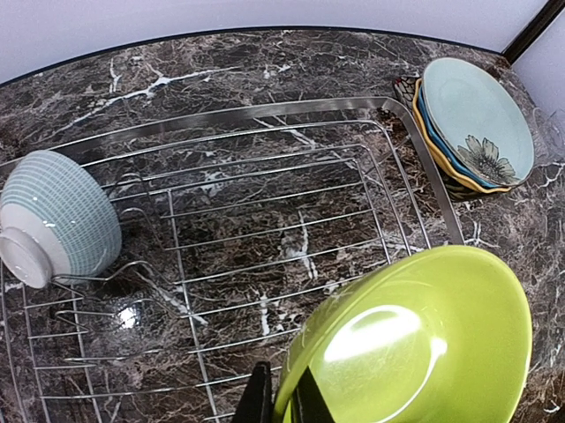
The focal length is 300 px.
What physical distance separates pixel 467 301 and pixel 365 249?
0.201 metres

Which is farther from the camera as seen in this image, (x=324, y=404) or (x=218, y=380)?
(x=218, y=380)

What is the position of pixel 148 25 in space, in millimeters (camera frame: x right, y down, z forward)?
(-187, -278, 362)

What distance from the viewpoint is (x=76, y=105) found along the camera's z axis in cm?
31.8

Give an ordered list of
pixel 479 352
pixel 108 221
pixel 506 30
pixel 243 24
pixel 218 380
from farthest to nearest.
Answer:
pixel 506 30, pixel 243 24, pixel 218 380, pixel 108 221, pixel 479 352

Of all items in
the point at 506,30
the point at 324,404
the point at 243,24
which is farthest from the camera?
the point at 506,30

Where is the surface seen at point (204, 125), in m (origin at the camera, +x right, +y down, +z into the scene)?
(-0.081, -0.099, 0.329)

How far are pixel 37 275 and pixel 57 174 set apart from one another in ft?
0.226

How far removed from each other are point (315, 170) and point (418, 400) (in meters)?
0.254

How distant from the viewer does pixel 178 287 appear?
26.9 centimetres

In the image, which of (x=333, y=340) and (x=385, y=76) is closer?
(x=333, y=340)

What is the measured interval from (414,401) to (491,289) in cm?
7.0

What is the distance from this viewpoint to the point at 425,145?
33.8 centimetres

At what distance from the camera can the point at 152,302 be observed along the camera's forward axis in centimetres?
26.0

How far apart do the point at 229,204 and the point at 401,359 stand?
22.3cm

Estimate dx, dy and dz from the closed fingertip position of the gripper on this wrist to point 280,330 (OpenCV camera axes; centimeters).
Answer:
(0.2, 5.5, 17.6)

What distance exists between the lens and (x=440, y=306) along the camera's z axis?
0.378 feet

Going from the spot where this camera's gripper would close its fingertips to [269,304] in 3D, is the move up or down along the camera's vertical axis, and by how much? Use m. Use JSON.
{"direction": "down", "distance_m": 0.032}

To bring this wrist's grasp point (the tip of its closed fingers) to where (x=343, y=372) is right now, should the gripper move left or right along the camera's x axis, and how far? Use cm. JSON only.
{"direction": "right", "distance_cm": 2.7}

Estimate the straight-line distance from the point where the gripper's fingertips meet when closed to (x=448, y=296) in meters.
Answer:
0.075

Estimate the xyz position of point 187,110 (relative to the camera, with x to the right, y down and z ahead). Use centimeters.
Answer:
(-10.3, -12.0, 33.3)

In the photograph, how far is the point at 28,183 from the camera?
15.1 cm

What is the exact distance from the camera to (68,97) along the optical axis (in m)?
0.320

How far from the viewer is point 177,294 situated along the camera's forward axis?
0.266 meters

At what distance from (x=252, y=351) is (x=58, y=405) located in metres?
0.215

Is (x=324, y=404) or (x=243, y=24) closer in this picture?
(x=324, y=404)

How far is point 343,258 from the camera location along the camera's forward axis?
0.300 meters
